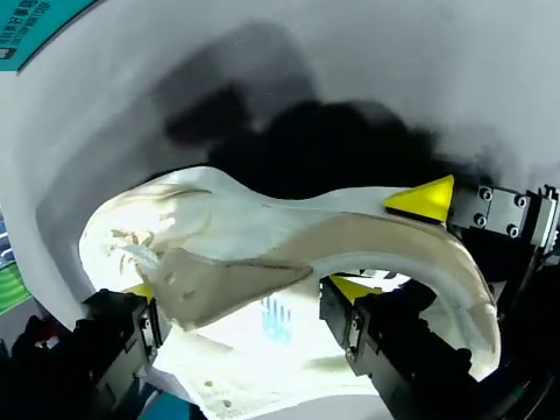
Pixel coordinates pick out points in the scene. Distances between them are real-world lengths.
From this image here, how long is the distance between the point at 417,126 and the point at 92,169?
0.29 metres

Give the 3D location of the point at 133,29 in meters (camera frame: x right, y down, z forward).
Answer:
(-0.129, -0.159, 0.146)

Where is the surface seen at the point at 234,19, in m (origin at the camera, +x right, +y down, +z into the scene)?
(-0.029, -0.132, 0.132)

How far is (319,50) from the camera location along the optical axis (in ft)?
0.42

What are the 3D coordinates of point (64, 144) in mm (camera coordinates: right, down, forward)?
(-258, -73, 204)

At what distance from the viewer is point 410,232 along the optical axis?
0.10 meters

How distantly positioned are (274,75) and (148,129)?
110 millimetres

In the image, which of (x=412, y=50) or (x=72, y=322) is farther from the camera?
(x=72, y=322)

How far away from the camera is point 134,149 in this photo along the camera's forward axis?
0.591 feet

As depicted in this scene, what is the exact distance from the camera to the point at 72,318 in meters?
0.35

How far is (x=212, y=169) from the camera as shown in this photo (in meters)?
0.16

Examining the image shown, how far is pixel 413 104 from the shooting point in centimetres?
12.7

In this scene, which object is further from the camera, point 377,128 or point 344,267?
point 377,128

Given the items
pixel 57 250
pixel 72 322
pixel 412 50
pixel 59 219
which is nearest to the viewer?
pixel 412 50

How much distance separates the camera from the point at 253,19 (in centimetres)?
13.0

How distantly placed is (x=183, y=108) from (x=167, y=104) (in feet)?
0.05

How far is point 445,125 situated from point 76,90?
0.34 metres

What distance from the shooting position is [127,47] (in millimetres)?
152

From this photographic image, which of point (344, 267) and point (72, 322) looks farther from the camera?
point (72, 322)

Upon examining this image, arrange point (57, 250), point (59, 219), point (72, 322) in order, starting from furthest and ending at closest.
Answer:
point (72, 322)
point (57, 250)
point (59, 219)

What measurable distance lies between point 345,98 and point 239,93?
0.227ft

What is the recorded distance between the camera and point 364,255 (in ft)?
0.29

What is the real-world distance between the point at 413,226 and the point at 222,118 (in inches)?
5.28
